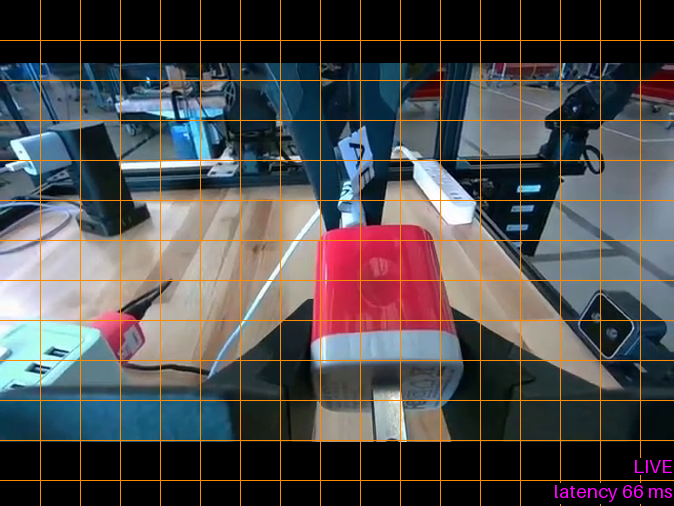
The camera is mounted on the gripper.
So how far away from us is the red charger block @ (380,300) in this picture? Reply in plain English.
7.3 cm from the camera.
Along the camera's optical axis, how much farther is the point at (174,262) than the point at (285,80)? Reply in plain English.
Roughly 33.2 cm.
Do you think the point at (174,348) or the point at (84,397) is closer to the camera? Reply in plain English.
The point at (84,397) sits closer.
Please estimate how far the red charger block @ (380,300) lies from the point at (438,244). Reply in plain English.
Roughly 39.5 cm in a straight line.
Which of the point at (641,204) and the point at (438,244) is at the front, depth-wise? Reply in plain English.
The point at (438,244) is closest.
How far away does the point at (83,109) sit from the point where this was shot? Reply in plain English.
394.7 cm.
